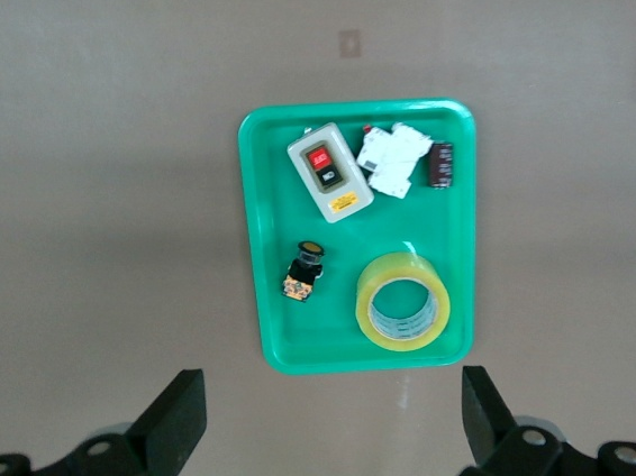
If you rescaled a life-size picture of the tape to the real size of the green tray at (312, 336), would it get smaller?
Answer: No.
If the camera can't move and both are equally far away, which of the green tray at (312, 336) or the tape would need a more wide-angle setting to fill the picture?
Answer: The green tray.
